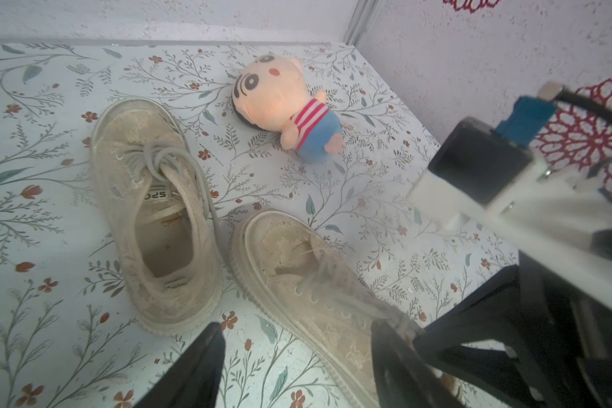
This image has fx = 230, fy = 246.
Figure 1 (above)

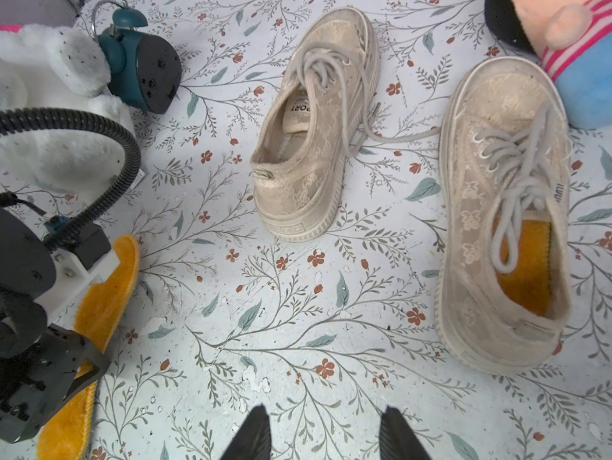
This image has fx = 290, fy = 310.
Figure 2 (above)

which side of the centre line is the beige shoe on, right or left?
right
